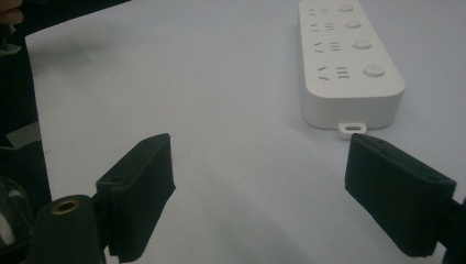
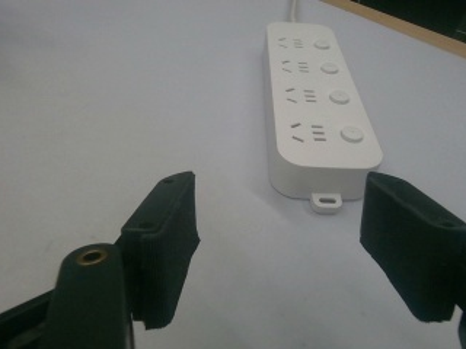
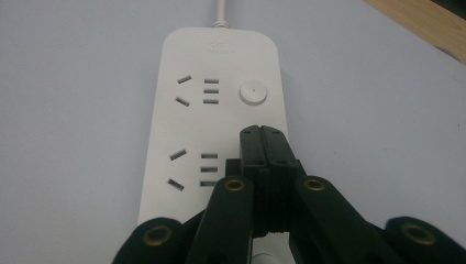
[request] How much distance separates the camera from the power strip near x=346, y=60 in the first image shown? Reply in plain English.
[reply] Depth: 19.0 centimetres.
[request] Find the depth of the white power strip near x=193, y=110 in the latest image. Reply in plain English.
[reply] Looks like 12.0 centimetres.
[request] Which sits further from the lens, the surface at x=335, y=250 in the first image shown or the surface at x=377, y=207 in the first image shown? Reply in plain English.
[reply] The more distant is the surface at x=335, y=250 in the first image shown.
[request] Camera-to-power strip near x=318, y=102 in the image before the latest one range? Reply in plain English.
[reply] Looks like 22.7 centimetres.
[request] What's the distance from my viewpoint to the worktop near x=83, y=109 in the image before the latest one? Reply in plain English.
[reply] The camera is 26.0 centimetres from the worktop near x=83, y=109 in the image before the latest one.
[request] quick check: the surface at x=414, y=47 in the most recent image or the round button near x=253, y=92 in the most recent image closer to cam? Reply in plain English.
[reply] Going with the round button near x=253, y=92 in the most recent image.
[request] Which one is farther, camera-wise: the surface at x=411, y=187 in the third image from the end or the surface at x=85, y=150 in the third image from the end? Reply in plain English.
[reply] The surface at x=85, y=150 in the third image from the end lies farther out.
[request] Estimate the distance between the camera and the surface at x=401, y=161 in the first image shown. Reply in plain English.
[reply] Estimated at 7.4 centimetres.
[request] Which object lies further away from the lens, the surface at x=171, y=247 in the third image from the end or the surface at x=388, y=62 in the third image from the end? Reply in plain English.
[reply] Farther: the surface at x=388, y=62 in the third image from the end
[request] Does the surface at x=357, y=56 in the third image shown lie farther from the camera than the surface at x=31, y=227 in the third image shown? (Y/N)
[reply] Y
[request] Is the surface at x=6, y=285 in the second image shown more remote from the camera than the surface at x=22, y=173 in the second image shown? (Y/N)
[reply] N
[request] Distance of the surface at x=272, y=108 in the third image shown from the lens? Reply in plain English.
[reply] 12.4 centimetres from the camera.
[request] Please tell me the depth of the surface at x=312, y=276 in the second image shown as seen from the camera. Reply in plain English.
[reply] Somewhere near 17.2 centimetres.
